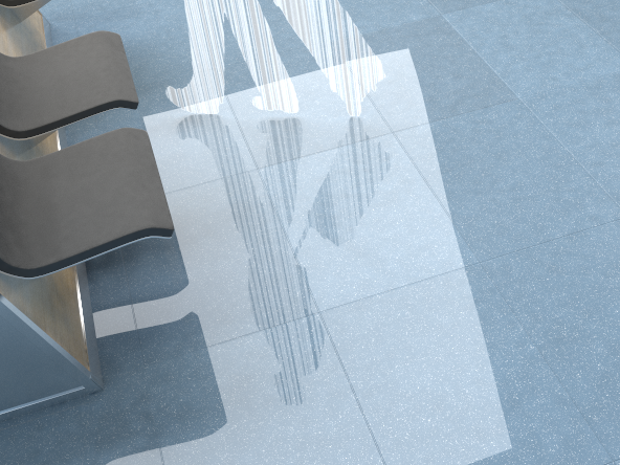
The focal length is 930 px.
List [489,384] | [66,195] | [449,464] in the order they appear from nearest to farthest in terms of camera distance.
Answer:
[449,464] < [489,384] < [66,195]

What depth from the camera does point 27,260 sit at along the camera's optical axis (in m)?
2.35

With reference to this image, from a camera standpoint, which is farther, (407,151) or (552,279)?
(407,151)

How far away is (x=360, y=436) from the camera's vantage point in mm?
2286

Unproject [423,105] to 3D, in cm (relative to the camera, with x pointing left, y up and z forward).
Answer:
(-42, 47, 336)

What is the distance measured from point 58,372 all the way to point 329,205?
986mm

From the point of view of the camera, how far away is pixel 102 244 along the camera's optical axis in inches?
92.1

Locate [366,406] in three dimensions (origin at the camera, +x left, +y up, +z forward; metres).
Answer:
(-0.14, -0.43, 2.35)

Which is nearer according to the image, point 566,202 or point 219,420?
point 219,420

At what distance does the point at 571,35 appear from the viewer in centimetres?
362

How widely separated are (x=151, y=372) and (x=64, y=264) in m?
0.40

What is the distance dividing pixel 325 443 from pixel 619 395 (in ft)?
2.40

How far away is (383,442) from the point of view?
7.43 feet

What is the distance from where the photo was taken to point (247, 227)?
116 inches

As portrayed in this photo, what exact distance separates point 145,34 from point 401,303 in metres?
2.03

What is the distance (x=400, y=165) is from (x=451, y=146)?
20 centimetres

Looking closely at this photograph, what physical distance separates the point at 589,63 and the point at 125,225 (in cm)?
196

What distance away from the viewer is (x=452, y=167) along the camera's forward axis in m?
3.05

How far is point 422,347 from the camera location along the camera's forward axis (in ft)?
8.12

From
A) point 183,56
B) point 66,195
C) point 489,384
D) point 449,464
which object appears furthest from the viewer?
point 183,56

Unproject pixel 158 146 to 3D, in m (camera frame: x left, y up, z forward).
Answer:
(0.54, 0.31, 3.36)

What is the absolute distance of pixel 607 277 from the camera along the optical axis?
258 cm

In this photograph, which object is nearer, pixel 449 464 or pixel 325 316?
pixel 449 464
